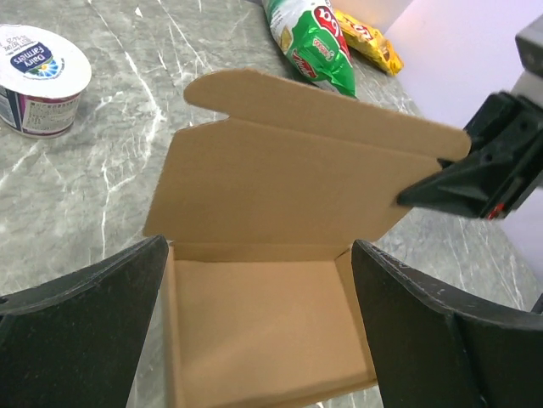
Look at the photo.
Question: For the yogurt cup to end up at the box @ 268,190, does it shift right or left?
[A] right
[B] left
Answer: [A]

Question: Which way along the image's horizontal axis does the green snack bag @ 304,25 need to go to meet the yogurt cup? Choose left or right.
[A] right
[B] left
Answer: [B]

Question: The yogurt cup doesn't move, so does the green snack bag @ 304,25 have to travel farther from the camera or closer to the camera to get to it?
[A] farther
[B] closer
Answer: [B]

